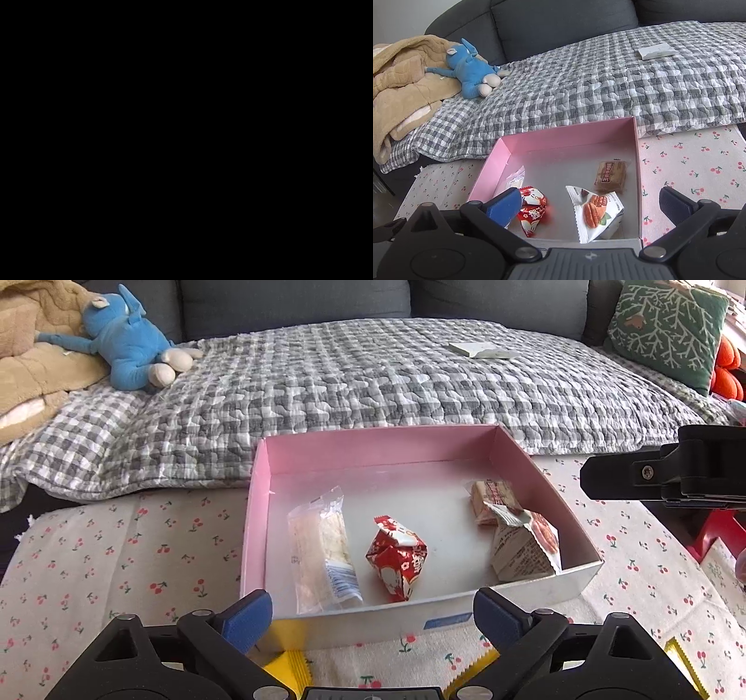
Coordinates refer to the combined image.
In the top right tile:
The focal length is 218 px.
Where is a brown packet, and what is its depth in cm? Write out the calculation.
Location: (611, 176)
Edge pixels: (596, 176), (625, 176)
Apparent size = 625 − 596 = 29 px
Actual size ≈ 3.9 cm
Distance = focal length × actual size / apparent size = 218 × 3.9 / 29 = 29.3 cm
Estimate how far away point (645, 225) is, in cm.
24.3
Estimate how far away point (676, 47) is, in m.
0.454
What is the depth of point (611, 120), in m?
0.339
